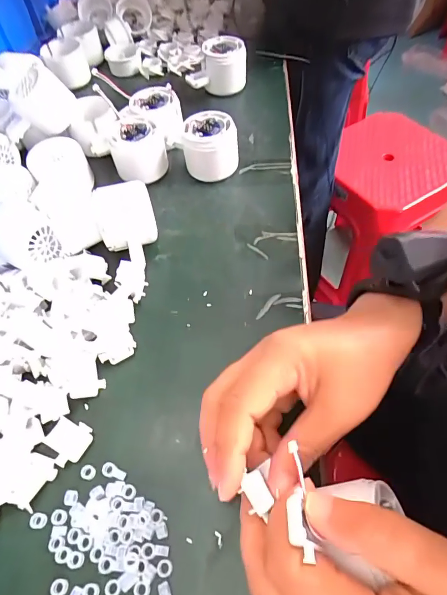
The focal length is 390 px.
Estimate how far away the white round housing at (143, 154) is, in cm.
42.3
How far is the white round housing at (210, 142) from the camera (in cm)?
41.6
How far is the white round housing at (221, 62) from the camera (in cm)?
51.2
